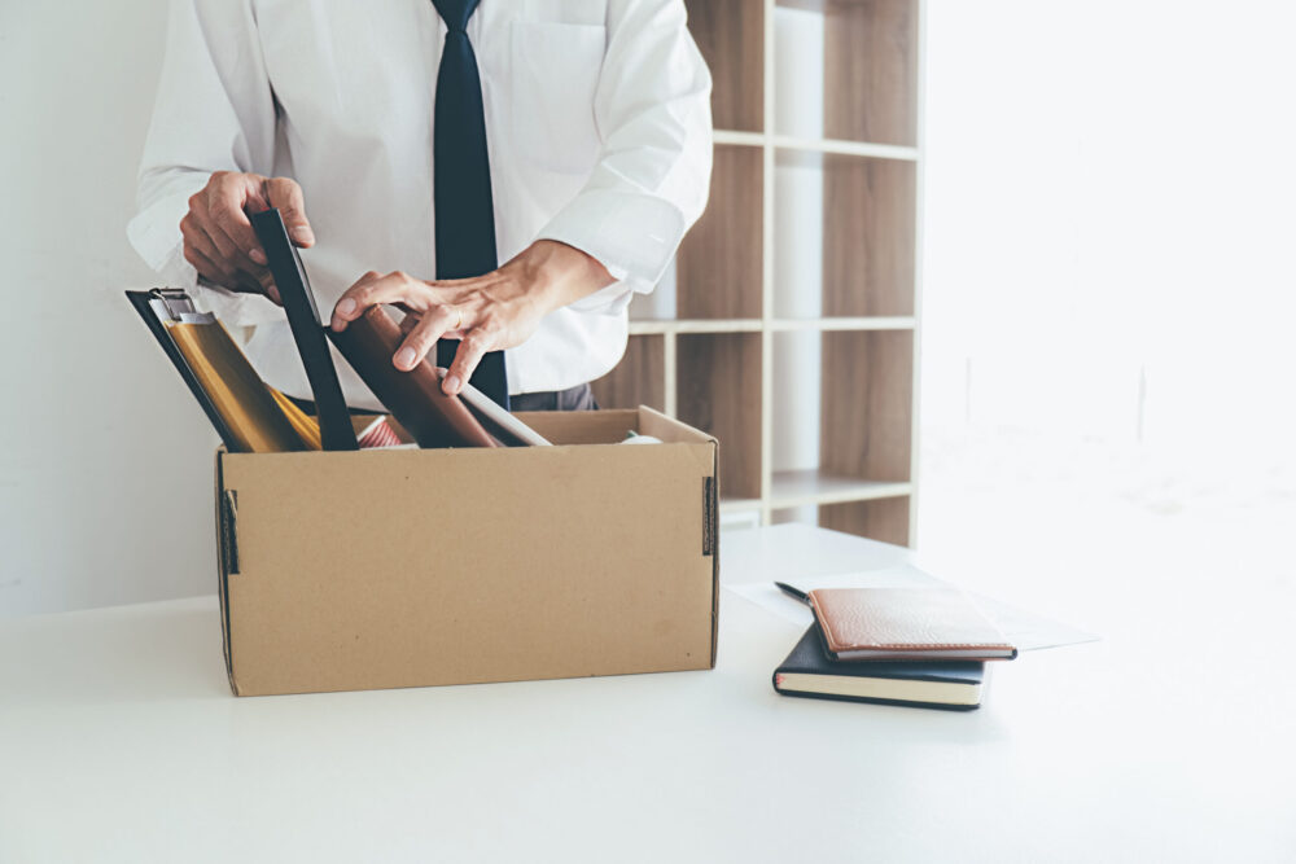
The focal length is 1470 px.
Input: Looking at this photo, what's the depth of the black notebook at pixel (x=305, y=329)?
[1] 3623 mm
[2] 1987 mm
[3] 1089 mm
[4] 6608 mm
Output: [3]
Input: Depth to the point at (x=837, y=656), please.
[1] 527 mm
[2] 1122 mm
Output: [2]
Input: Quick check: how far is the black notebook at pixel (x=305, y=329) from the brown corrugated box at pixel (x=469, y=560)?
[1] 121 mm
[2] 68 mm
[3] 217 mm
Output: [3]
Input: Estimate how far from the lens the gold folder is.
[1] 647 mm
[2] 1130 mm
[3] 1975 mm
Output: [2]
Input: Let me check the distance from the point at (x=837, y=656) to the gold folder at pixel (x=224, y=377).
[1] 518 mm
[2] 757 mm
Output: [1]
